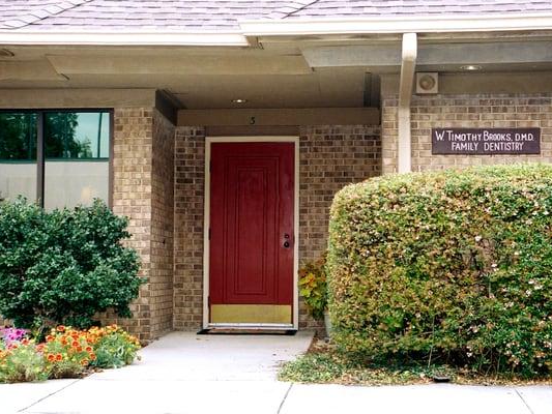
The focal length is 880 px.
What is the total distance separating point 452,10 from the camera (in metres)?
8.51

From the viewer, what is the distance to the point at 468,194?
722 centimetres

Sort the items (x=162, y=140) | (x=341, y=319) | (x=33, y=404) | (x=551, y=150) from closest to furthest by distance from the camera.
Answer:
(x=33, y=404)
(x=341, y=319)
(x=551, y=150)
(x=162, y=140)

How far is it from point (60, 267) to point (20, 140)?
6.81ft

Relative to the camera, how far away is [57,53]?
362 inches

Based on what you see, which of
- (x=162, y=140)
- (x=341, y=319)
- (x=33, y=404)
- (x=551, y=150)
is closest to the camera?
(x=33, y=404)

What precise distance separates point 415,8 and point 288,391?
4.01m

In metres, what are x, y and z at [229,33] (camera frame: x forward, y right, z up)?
(8.63, -0.46, 1.70)

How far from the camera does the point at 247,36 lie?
852cm

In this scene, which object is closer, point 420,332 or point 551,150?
point 420,332

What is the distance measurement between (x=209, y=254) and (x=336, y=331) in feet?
13.7

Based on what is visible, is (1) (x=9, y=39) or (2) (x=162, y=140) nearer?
(1) (x=9, y=39)

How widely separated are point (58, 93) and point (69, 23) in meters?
1.47

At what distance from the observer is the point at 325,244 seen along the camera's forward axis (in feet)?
37.9

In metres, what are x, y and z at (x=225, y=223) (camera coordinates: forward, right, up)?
(11.75, -0.68, -0.21)

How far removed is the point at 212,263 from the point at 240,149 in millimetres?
1568

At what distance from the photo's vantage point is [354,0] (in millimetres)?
8813

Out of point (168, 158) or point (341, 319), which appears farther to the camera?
point (168, 158)

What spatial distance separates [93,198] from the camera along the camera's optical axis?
1033 cm

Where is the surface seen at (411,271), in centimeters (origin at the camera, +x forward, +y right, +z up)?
(728, 112, -54)

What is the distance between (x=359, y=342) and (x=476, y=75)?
11.1ft

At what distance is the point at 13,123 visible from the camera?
10.4 metres

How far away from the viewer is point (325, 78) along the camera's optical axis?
9602mm
